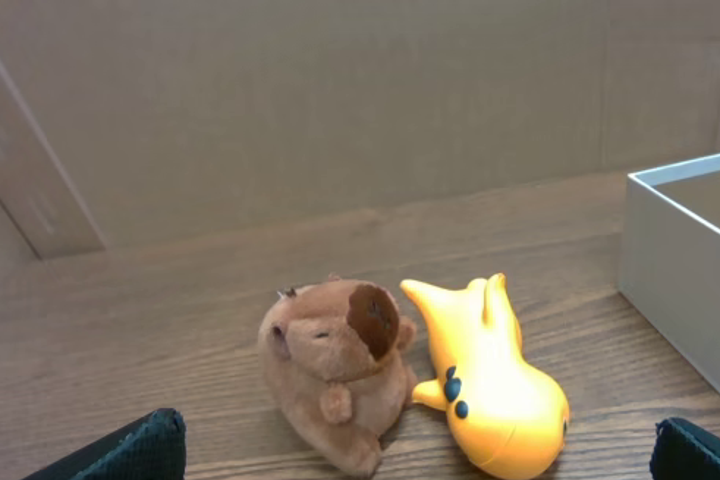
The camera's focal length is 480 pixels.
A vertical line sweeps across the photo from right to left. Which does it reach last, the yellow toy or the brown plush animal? The brown plush animal
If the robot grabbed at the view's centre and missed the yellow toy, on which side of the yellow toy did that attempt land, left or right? Left
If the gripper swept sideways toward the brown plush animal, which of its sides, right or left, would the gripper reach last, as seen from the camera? Left
